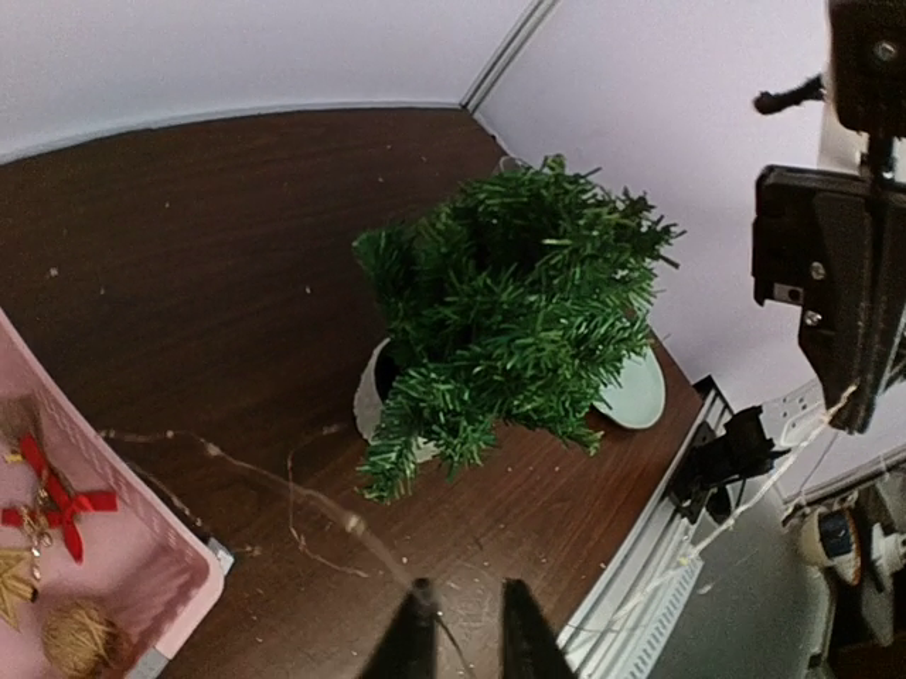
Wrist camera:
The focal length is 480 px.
Question: Reading the picture downward from its upper edge, which comes last, the red bow at (102, 501) or the twine ball at (102, 647)?
Answer: The twine ball

Question: Rejecting the object shown lower in the frame, which of the twine ball at (102, 647) or the red bow at (102, 501) would be chosen?
Answer: The red bow

Question: Seen from the camera, to align the gripper with the twine ball at (102, 647), should I move the gripper right or left?
Answer: Left

